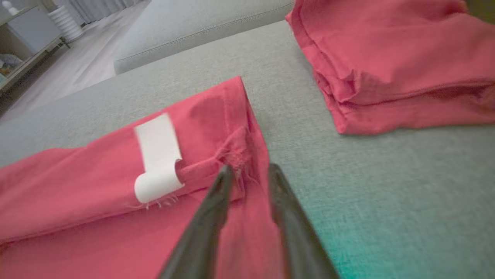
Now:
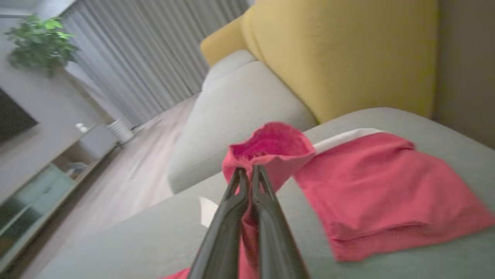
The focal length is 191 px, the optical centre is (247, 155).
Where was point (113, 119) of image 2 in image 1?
[55, 5]
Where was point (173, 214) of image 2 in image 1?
[107, 88]
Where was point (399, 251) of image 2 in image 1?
[434, 128]
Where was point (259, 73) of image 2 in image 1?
out of view
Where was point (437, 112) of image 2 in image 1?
hidden
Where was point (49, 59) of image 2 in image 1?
out of view
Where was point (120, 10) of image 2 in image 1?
out of view
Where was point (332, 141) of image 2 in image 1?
out of view
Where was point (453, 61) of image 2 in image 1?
out of view
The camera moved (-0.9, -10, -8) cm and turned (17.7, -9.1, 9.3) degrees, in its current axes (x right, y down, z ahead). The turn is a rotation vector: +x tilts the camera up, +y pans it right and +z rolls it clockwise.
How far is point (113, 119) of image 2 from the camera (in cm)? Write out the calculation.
In image 1: (55, 5)
Lens distortion: too large to triangulate
Depth by eye ≈ 293.0 cm
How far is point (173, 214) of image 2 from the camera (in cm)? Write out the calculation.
In image 1: (107, 88)
Lens distortion: small
Without the rotation = (107, 88) rotated by (-17.7, 9.1, -9.3) degrees = (150, 170)
Parallax in y = 170 - 214 = -44 px
Pixels from centre = 170 - 155 = 15 px
Depth = (focal length × move down - pixels from centre × move ahead) / parallax = (191 × (-10) - 15 × (-8)) / (-44) = (-1910 - (-120)) / (-44) = -1790 / (-44) = 40.7 cm
